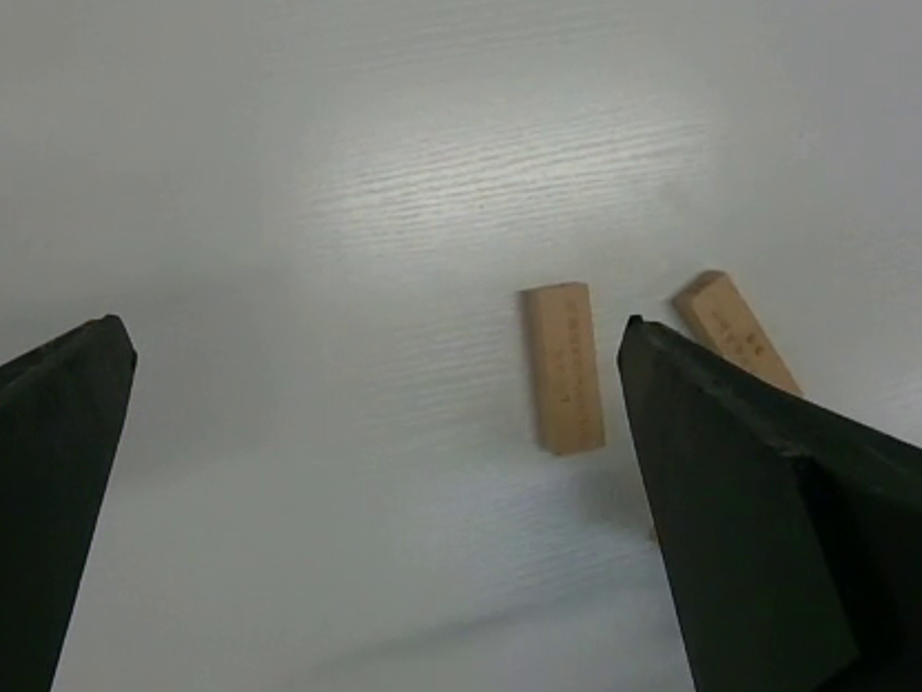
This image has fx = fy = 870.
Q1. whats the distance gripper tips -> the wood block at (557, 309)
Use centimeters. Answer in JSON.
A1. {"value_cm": 24.5}

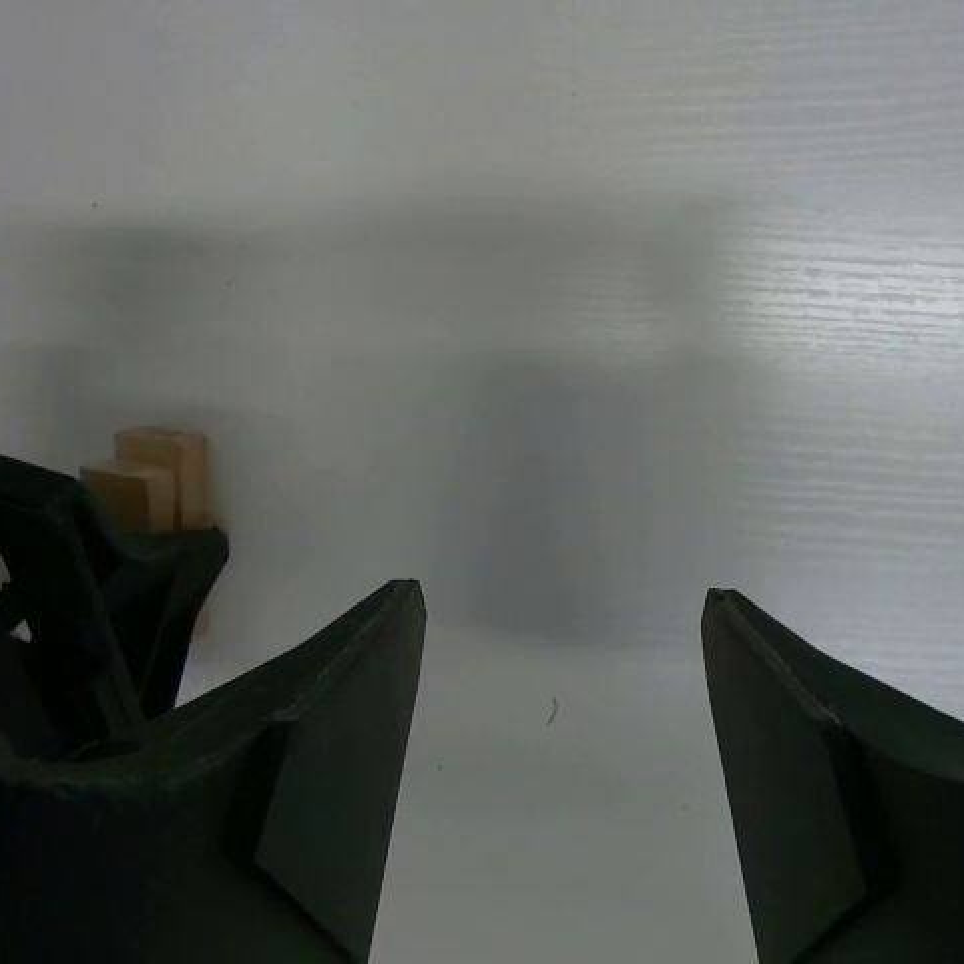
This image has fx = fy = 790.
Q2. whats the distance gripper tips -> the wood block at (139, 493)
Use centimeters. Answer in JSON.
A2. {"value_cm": 17.2}

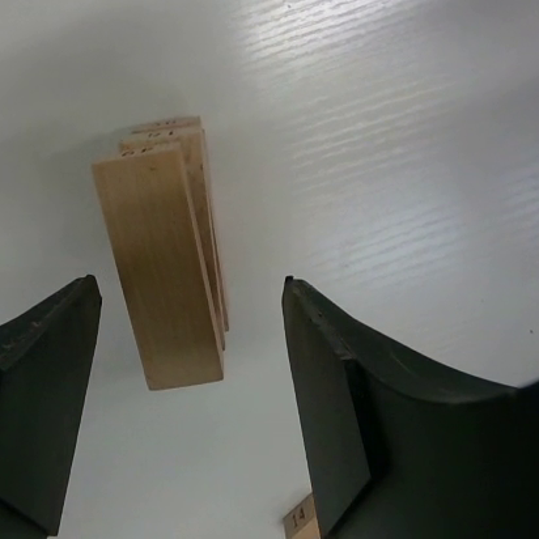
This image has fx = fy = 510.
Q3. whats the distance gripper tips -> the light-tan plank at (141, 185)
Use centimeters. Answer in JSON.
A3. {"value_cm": 3.3}

